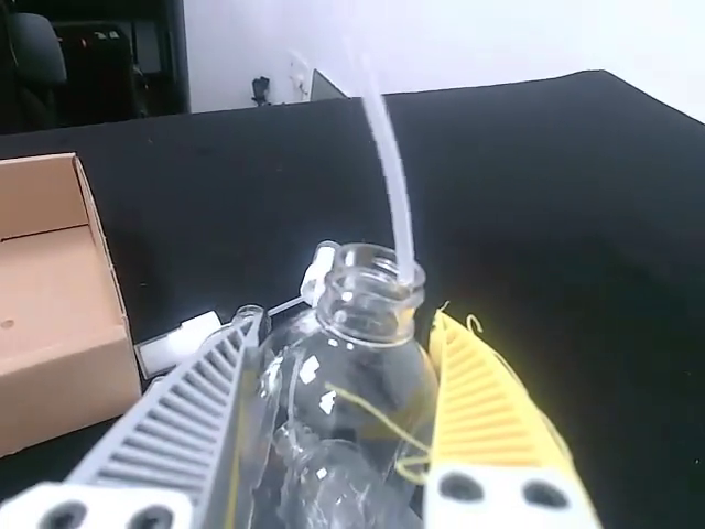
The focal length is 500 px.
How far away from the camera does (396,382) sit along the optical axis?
11.0 cm

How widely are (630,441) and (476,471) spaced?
9.74 inches

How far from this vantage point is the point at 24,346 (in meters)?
0.281

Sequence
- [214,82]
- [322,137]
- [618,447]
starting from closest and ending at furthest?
[618,447], [322,137], [214,82]

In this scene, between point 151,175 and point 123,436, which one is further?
point 151,175

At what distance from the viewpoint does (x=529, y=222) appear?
454mm

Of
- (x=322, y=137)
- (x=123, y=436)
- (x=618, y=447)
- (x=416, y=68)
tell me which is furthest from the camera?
(x=416, y=68)

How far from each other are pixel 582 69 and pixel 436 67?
1.019 feet

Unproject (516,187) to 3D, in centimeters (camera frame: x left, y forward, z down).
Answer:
(-17.7, 50.3, -7.0)

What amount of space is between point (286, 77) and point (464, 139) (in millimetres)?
1033

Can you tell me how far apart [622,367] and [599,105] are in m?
0.538

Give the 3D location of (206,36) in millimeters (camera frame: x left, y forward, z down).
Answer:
(389, 1468, -643)

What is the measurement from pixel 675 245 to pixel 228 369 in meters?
0.467

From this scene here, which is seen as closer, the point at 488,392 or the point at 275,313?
the point at 488,392

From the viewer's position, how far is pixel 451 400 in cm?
10.0

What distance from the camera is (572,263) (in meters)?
0.406

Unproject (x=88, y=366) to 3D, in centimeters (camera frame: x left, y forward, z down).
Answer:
(11.7, 23.4, 5.1)

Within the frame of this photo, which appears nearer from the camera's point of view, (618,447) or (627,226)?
(618,447)

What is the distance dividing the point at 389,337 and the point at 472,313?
9.92 inches

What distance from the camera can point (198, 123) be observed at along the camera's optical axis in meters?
0.542

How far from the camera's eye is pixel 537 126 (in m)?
0.640

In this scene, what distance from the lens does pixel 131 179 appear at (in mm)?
438

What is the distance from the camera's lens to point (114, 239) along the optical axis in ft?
1.200
